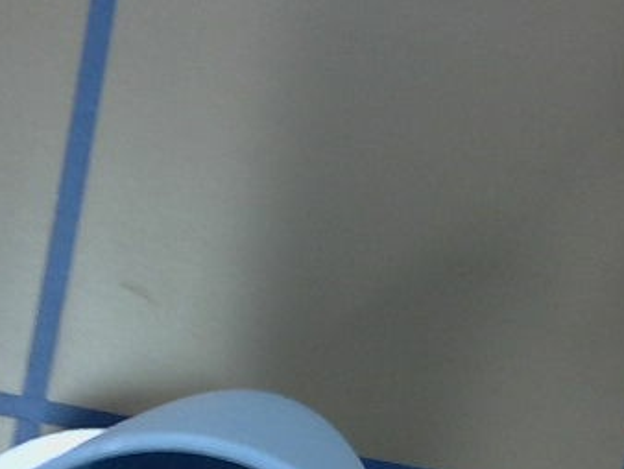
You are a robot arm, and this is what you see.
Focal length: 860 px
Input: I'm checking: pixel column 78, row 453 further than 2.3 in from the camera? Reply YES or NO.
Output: YES.
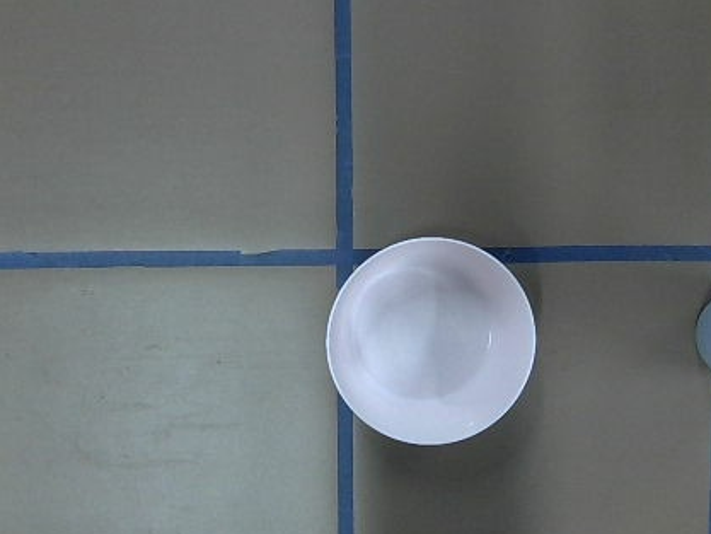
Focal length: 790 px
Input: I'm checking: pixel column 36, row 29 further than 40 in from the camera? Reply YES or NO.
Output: NO.
